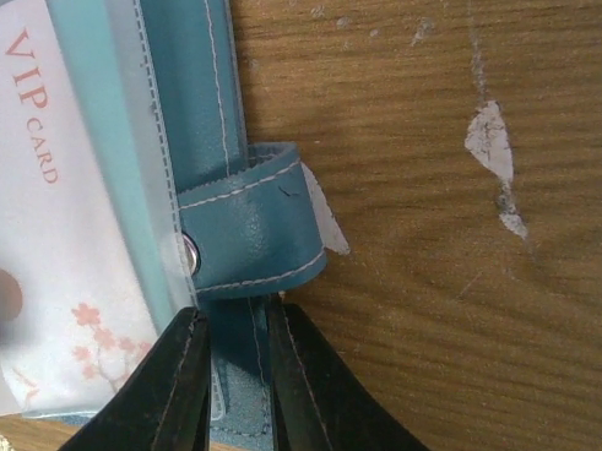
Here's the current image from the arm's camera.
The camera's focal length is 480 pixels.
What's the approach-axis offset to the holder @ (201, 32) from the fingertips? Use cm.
1.8 centimeters.
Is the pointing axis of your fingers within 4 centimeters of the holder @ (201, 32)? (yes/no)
No.
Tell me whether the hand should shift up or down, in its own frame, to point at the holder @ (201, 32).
Up.
